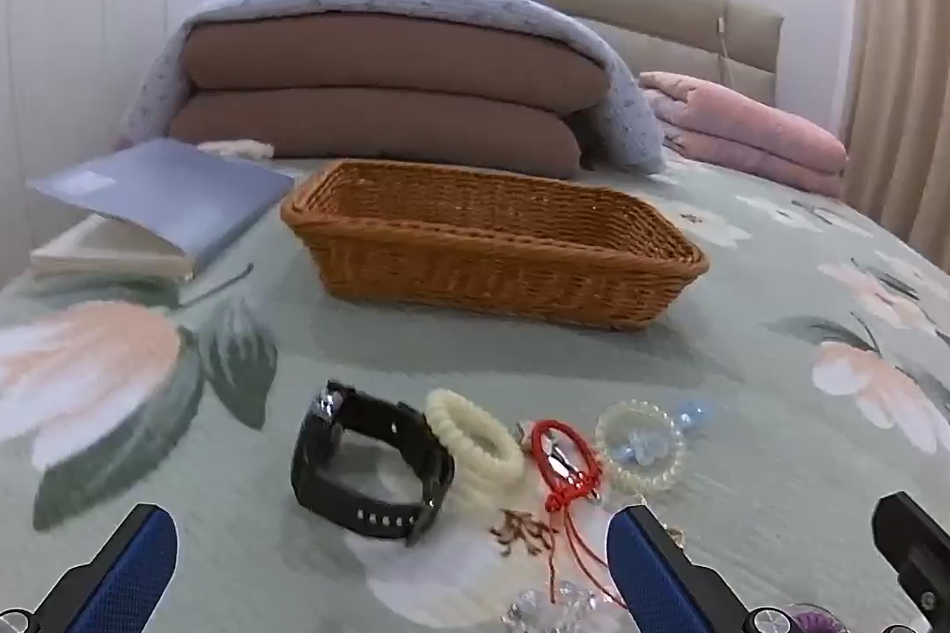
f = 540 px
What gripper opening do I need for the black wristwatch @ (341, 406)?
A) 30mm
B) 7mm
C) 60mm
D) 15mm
C)
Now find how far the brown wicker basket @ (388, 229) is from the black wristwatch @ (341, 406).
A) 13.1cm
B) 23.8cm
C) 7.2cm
A)
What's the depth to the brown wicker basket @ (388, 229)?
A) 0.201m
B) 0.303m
B)
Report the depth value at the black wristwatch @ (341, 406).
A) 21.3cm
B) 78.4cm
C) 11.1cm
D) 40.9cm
A)
